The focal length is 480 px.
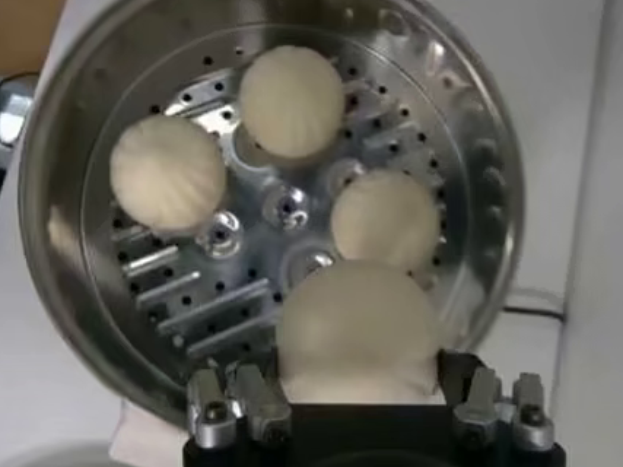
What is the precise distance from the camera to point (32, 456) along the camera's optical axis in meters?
0.449

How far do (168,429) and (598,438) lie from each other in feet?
1.270

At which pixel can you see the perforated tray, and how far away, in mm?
(175, 289), 335 mm

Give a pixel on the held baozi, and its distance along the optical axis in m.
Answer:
[356,330], 0.218 m

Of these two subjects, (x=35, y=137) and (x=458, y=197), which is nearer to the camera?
(x=35, y=137)

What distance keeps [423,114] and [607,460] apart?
13.55 inches

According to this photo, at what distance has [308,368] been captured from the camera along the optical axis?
21.7 centimetres

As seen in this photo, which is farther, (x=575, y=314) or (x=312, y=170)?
(x=575, y=314)

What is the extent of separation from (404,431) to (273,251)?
0.208m

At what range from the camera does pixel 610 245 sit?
470 millimetres

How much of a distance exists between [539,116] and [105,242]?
47.4 centimetres

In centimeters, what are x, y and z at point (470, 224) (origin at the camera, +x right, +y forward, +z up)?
(11.5, 34.1, 0.7)

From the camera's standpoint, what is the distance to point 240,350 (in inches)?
13.09

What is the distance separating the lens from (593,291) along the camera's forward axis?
48.0 centimetres

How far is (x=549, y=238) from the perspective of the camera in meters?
0.516

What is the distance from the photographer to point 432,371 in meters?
0.216

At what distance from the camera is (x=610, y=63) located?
544 millimetres

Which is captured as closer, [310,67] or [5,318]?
[310,67]

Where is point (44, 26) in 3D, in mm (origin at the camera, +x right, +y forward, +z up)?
(-683, 1265, 528)
